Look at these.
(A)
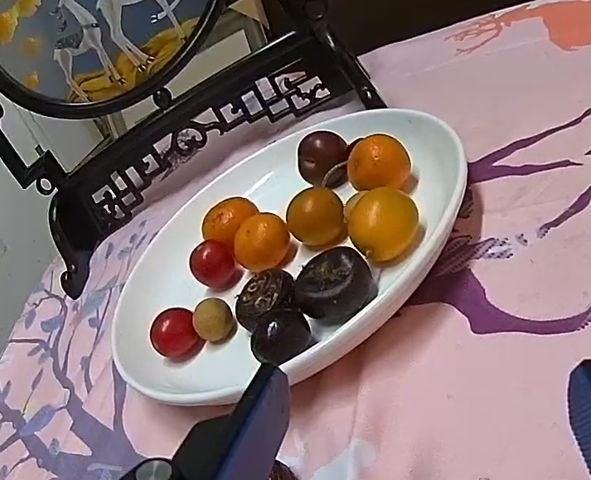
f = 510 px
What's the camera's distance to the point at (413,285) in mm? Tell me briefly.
That's 228 millimetres.
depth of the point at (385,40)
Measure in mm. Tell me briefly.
About 1124 millimetres.
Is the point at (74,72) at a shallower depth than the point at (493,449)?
No
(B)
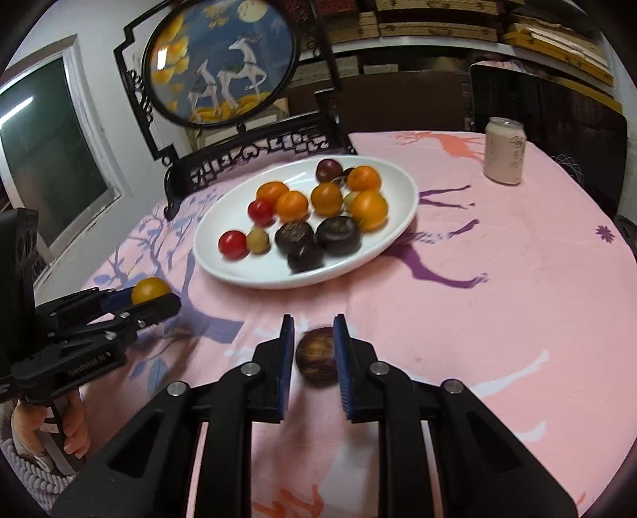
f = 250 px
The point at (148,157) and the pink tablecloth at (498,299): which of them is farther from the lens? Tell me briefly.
The point at (148,157) is farther.
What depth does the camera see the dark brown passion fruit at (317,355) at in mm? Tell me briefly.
About 139 millimetres.
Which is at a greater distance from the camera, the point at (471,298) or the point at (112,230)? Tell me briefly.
I think the point at (112,230).
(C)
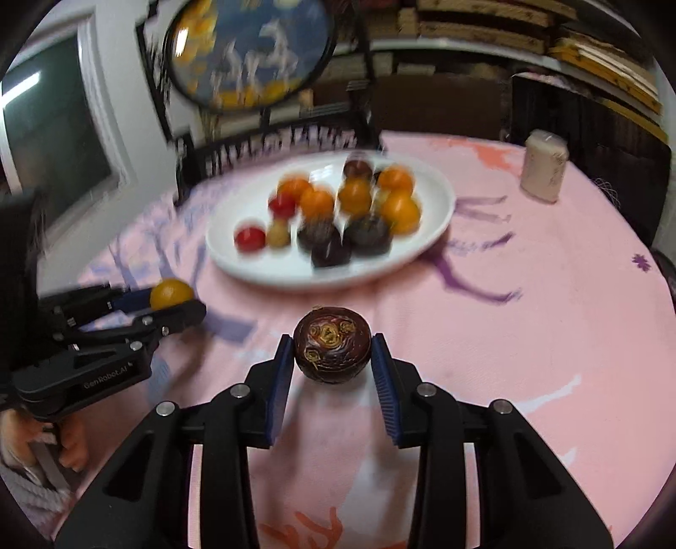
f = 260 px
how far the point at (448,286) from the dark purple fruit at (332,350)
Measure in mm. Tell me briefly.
That's roughly 119 millimetres.
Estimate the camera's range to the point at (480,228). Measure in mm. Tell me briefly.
The point at (480,228) sits about 231 millimetres away.
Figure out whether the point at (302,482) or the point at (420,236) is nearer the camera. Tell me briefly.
The point at (302,482), it seems.
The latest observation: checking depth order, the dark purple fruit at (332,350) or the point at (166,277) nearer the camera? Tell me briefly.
The dark purple fruit at (332,350), by the look of it.
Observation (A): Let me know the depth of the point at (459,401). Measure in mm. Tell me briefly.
Close to 196 millimetres.
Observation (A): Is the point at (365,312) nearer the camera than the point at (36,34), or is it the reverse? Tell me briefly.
It's the point at (365,312).
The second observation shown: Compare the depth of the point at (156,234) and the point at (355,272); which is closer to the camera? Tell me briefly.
Pretty sure it's the point at (355,272).
